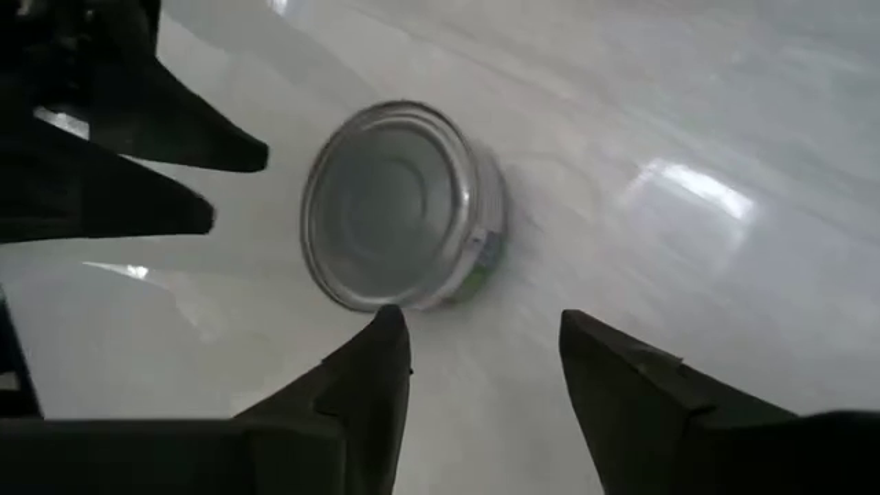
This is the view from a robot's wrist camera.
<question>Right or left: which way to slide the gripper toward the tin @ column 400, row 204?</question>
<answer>The side of the gripper that the tin @ column 400, row 204 is on is the left.</answer>
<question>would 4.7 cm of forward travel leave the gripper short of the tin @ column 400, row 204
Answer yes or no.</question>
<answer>Yes.</answer>
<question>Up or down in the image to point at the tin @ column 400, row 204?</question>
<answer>In image space, the end effector points at the tin @ column 400, row 204 after moving up.</answer>
